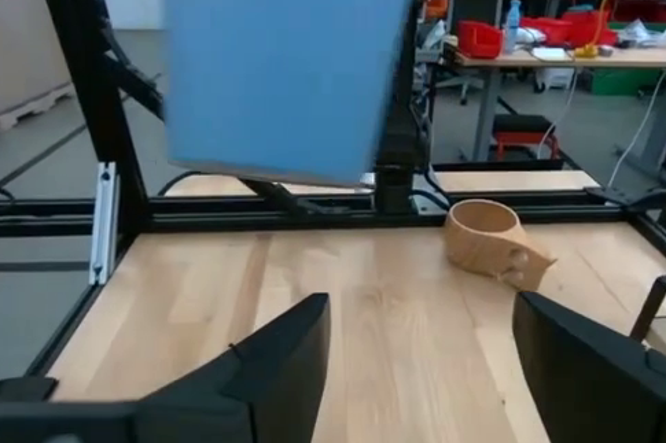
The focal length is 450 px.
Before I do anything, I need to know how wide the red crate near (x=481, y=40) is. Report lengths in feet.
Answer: 0.7 ft
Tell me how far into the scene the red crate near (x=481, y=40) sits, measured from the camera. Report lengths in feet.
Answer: 6.9 ft
